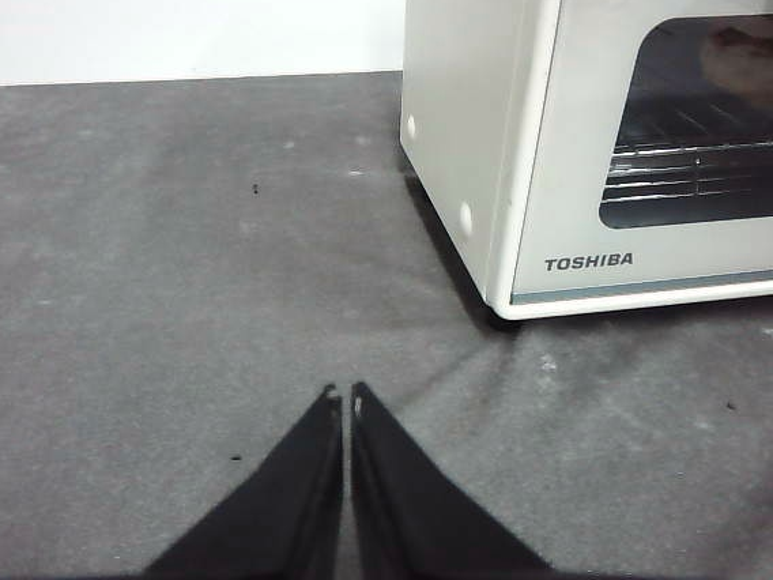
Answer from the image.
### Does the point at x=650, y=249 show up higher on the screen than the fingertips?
yes

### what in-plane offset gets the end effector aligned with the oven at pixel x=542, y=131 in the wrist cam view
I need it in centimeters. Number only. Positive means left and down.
[-7.4, -3.3]

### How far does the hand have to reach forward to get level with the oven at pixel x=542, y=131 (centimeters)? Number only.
12.3

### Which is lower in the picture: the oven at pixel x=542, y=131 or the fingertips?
the fingertips

